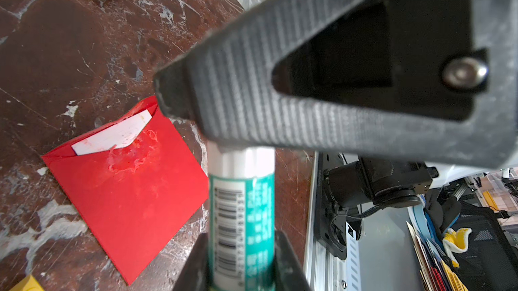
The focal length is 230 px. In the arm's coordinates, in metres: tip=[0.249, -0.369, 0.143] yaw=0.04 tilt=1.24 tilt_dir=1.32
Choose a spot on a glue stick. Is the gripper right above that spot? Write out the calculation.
Glue stick: pixel (242, 229)
Where the gripper would land: (134, 271)
Error right in the image ≈ -0.024 m, ignoring height (the point only appears right of the landing spot because of the viewpoint)
Error up in the image ≈ -0.004 m
Image right, in the arm's axes = (cos(yaw), sin(yaw)) = (cos(0.04), sin(0.04)) = (0.999, 0.040)
Image up, in the arm's axes = (-sin(yaw), cos(yaw)) = (-0.040, 0.999)
Move = error right * image right + error up * image up = -0.024 * (0.999, 0.040) + (-0.004) * (-0.040, 0.999) = (-0.024, -0.005) m
Goal = tip + move = (0.249, -0.369) + (-0.024, -0.005) = (0.225, -0.374) m
Length of the move = sqrt((-0.024)^2 + (-0.005)^2) = 0.025 m
Lined up (within 0.02 m)? 0.025 >= 0.02, so no
